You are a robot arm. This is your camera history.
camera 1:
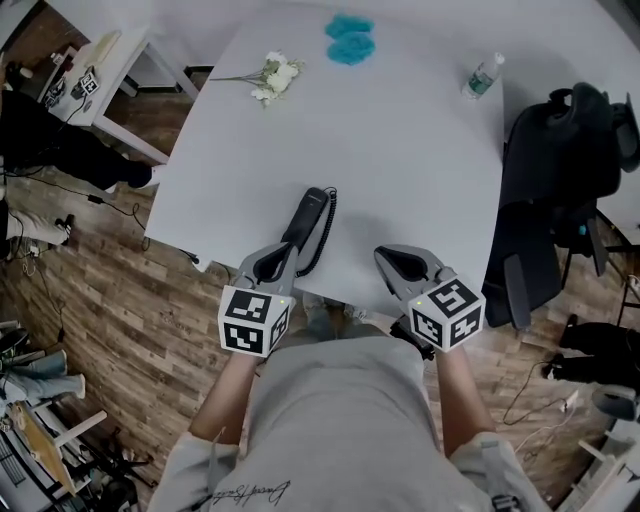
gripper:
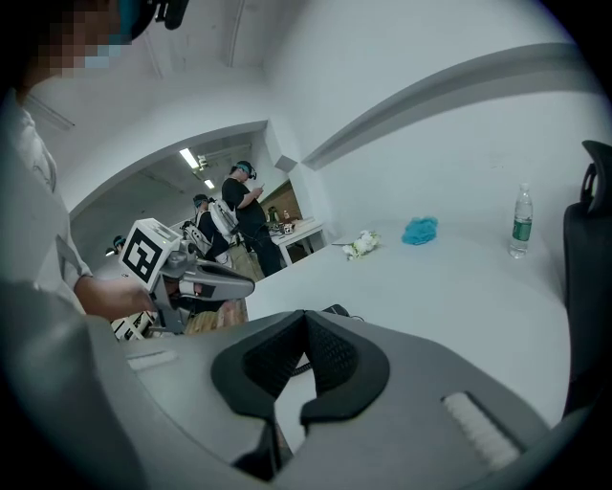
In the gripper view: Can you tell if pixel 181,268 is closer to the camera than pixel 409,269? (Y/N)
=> Y.
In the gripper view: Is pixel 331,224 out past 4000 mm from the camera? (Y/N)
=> N.
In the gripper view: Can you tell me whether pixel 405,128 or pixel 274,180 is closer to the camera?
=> Pixel 405,128.
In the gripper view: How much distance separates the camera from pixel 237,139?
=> 2771 mm.
